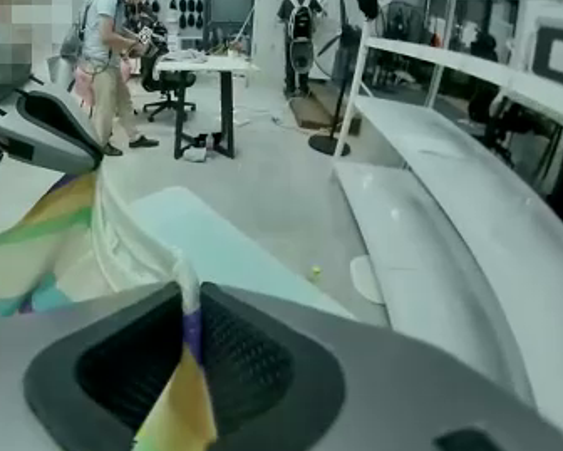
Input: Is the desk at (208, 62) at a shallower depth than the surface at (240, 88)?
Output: yes
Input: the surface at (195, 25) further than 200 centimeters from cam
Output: yes
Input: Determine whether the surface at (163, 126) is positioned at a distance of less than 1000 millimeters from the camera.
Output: no
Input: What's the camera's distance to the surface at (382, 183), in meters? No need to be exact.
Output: 1.74 meters
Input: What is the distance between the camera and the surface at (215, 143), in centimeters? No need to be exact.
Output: 201 centimeters
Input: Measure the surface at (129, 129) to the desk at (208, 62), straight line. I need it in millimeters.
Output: 945 millimeters
